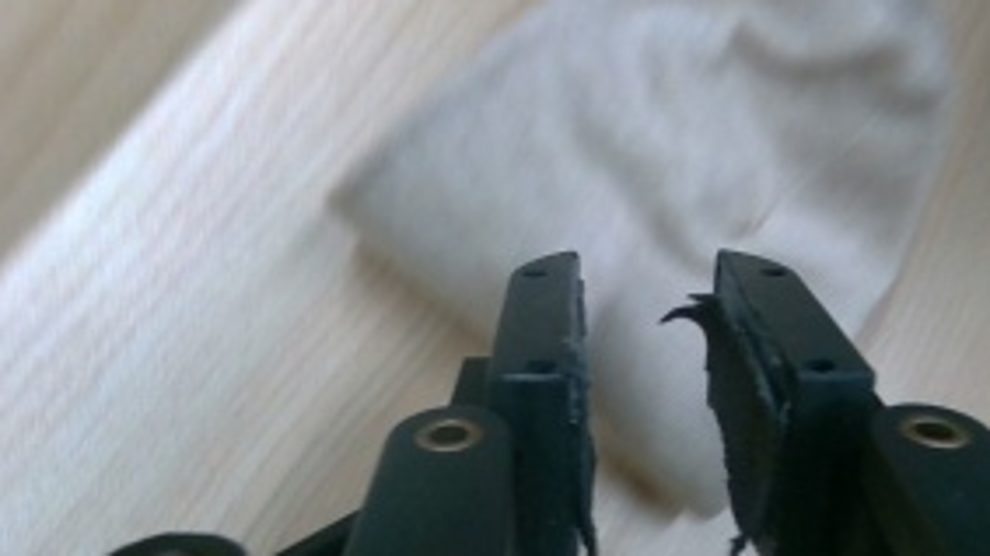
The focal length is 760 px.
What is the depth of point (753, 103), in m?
0.173
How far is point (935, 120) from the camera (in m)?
0.184
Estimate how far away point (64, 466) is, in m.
0.122
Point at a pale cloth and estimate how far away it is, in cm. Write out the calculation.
Pixel: (694, 173)
Edges: (531, 11), (872, 306)
Size in the image = √((872 − 531)² + (306 − 11)²) = 451 px
Actual size ≈ 9.8 cm
Distance = focal length × actual size / size in the image = 760 × 9.8 / 451 = 16.5 cm
